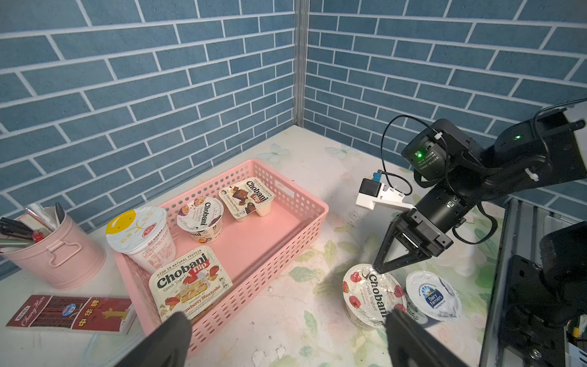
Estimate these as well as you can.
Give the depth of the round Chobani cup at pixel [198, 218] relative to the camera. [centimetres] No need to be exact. 42 cm.
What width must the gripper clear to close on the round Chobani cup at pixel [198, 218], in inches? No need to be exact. 4 in.
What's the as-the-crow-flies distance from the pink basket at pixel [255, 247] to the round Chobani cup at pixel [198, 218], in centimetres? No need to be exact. 13 cm.
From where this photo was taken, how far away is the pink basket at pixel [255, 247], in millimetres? 435 mm.
